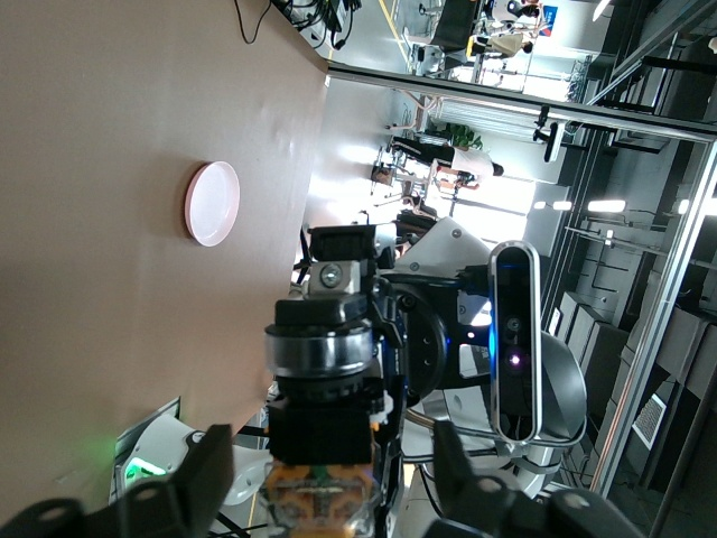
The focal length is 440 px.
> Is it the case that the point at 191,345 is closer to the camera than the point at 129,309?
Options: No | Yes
No
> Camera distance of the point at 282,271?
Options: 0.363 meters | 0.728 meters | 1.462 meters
1.462 meters
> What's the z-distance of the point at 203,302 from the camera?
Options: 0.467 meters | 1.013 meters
1.013 meters
